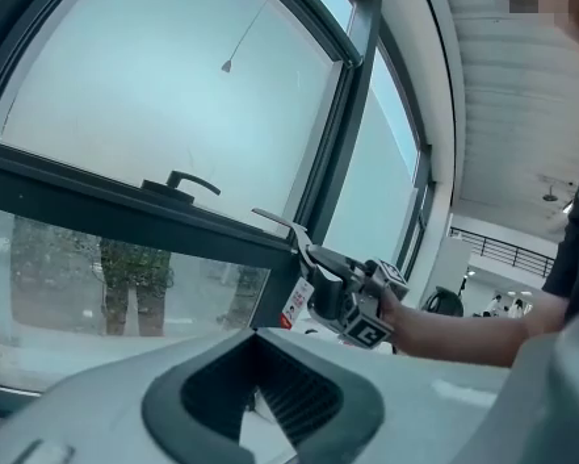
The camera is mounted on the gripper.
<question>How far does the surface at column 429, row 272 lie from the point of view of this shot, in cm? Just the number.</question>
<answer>254.6</answer>
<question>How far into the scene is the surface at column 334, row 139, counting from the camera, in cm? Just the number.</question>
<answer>64.7</answer>
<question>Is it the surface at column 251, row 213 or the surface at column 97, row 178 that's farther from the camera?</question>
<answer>surface at column 251, row 213</answer>
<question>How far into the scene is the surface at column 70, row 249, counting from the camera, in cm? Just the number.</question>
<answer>26.1</answer>
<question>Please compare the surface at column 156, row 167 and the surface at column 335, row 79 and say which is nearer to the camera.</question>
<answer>surface at column 156, row 167</answer>
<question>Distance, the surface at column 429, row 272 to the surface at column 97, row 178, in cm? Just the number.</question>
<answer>332.7</answer>
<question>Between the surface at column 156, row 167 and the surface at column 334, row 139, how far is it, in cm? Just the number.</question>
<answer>55.6</answer>
